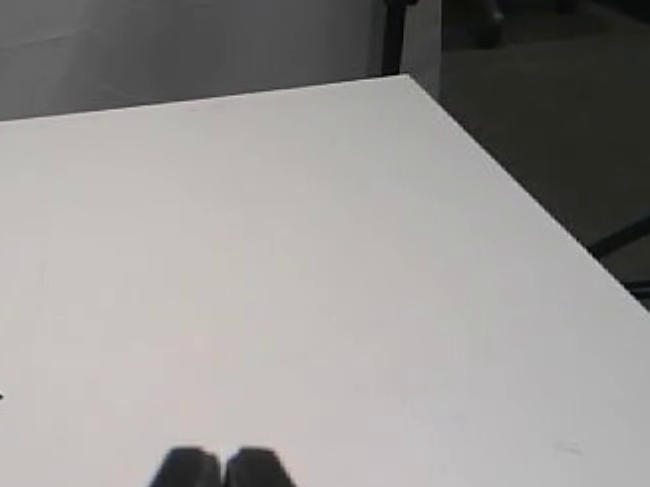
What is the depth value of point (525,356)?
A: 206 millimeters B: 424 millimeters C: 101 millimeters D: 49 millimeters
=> B: 424 millimeters
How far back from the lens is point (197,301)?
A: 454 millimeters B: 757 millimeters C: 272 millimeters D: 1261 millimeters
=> A: 454 millimeters
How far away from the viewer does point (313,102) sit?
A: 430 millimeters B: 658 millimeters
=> B: 658 millimeters
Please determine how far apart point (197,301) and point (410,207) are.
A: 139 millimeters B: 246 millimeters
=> A: 139 millimeters
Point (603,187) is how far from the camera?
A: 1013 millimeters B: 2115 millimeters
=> B: 2115 millimeters
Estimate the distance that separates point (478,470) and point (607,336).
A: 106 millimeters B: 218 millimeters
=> A: 106 millimeters
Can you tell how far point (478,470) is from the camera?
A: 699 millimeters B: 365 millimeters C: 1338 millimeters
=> B: 365 millimeters
